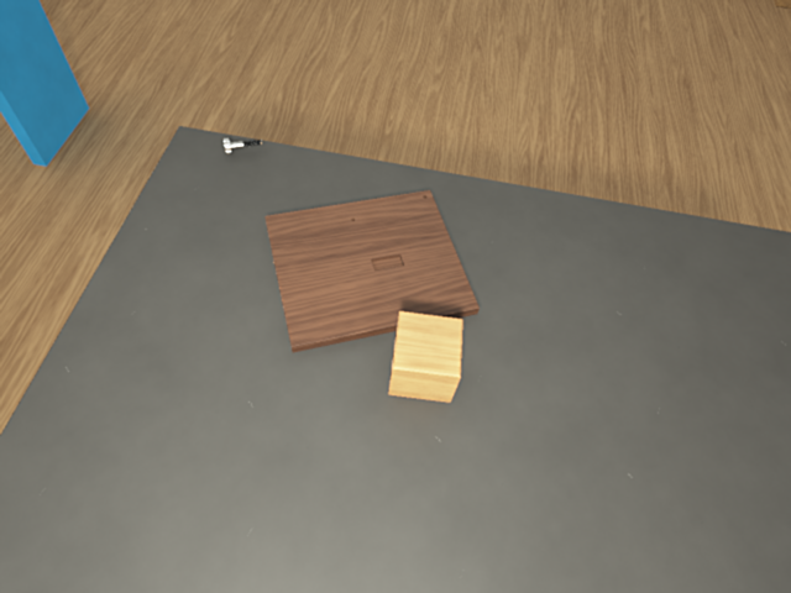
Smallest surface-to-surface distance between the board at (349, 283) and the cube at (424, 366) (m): 0.010
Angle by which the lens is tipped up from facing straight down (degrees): 33
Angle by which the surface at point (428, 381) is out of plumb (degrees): 0
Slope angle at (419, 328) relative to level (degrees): 0
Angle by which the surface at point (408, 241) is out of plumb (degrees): 90
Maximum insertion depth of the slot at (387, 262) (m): 0.005
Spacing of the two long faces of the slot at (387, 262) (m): 0.015
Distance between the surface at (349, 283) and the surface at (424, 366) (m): 0.139
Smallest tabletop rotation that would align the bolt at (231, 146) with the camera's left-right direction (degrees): 16
